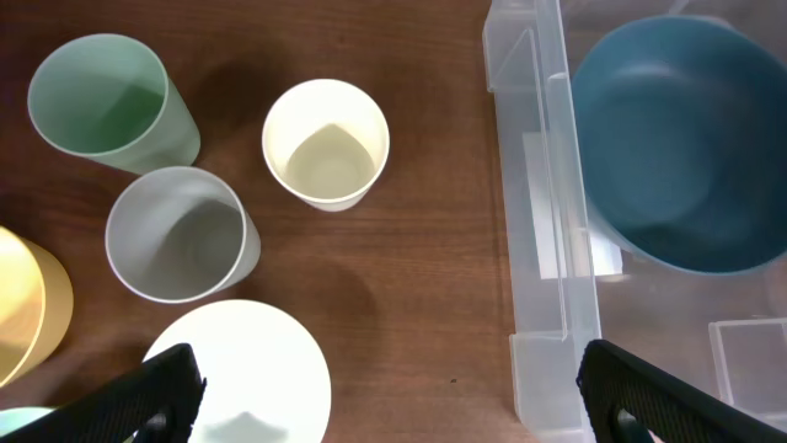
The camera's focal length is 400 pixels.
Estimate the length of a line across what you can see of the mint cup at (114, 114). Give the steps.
Real span ≈ 7.7 cm
Edge pixels: (101, 162), (137, 40)
Span in pixels = sqrt((137 - 101)^2 + (162 - 40)^2) = 127 px
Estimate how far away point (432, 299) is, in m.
0.311
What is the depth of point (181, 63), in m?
0.327
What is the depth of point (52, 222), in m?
0.296
